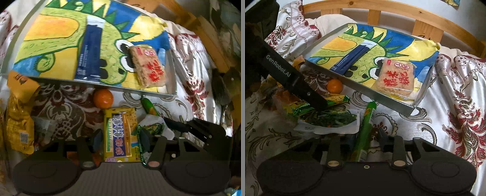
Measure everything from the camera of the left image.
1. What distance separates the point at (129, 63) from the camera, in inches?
~9.1 in
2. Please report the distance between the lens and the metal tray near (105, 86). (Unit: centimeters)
~17.3 cm
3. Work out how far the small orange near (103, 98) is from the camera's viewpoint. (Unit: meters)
~0.176 m
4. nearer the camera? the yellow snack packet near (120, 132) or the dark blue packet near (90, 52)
the yellow snack packet
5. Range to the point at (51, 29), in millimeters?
~158 mm
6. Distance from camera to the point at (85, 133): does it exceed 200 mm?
nope
